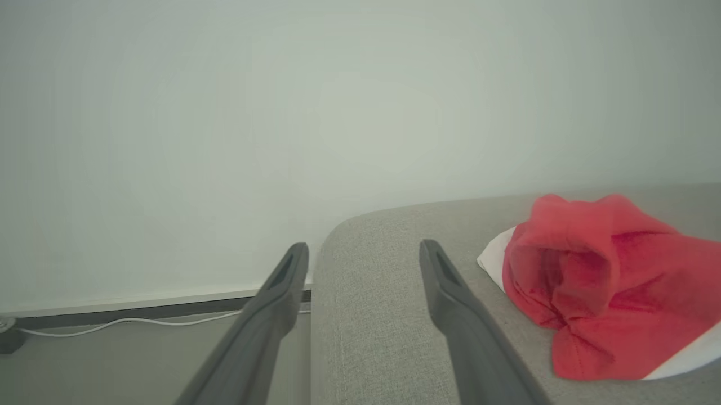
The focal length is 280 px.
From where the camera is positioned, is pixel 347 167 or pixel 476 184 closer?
pixel 347 167

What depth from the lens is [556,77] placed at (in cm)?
50.7

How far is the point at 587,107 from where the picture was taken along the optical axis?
21.50 inches

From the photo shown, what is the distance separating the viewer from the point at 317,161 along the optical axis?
1.785ft

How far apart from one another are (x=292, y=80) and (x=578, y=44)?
51.4cm

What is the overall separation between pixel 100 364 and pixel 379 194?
736 millimetres

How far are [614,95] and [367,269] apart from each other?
635mm

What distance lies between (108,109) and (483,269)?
0.61 metres

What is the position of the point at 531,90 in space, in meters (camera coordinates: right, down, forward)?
(0.329, -0.252, 0.517)

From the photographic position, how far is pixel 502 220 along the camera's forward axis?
0.38m

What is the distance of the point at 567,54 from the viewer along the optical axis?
0.48m

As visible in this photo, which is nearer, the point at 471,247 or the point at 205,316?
the point at 471,247

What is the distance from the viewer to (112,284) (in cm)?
64.2

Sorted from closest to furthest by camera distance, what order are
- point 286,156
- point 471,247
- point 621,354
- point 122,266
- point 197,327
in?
1. point 621,354
2. point 471,247
3. point 286,156
4. point 122,266
5. point 197,327

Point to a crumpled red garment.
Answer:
(608, 281)

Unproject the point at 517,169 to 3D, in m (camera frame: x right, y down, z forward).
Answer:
(0.353, -0.119, 0.611)

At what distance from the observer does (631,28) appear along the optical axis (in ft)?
1.53

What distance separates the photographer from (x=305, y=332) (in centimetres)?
65.4
